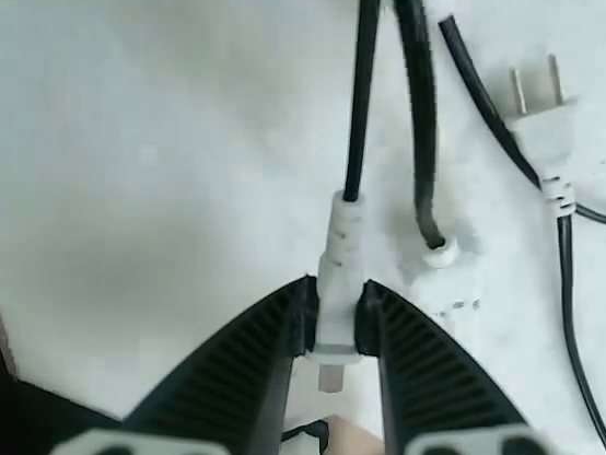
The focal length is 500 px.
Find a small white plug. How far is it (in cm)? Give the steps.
Location: (543, 125)
Opposite edges: (515, 135), (572, 135)
Size in pixels = 572 − 515 = 57 px
True size ≈ 1.8 cm
Depth = focal length × true size ÷ size in pixels = 500 × 1.8 ÷ 57 = 15.8 cm
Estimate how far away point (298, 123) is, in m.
0.180
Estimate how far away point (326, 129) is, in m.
0.181
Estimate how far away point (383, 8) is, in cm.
16.3
